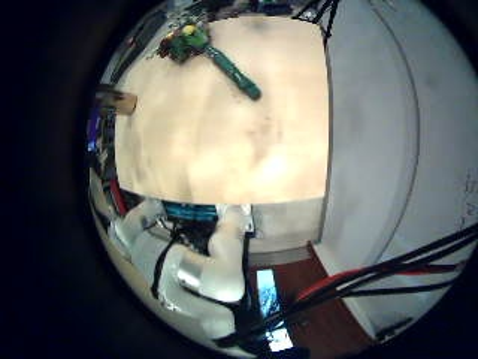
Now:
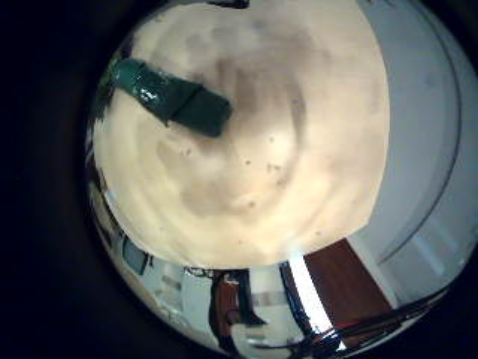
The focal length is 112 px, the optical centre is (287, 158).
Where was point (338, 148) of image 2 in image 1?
[293, 121]
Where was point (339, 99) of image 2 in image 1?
[296, 103]
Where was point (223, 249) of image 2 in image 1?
[219, 167]
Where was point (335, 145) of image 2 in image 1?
[292, 119]
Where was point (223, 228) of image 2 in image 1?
[231, 145]
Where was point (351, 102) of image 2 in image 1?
[302, 105]
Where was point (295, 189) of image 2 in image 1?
[272, 132]
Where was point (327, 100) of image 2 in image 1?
[291, 102]
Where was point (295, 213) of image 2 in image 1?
[269, 147]
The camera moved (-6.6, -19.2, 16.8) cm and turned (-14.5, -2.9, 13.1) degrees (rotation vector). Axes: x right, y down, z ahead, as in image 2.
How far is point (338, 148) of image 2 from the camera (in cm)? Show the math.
In image 1: (293, 121)
Lens distortion: small
Corrected for the turn = (293, 121) rotated by (14.5, 2.9, -13.1) degrees = (287, 85)
Shift in y = 85 - 148 = -63 px
Pixels from centre = 85 - 158 = -73 px
Depth = (focal length · move down - pixels from centre · move ahead) / shift = (112 · (-19.2) - (-73) · 16.8) / (-63) = (-2150.4 - (-1226.4)) / (-63) = -924 / (-63) = 14.7 cm
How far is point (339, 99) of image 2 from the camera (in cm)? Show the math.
In image 1: (296, 103)
Lens distortion: too large to triangulate
Depth by eye ≈ 11.5 cm
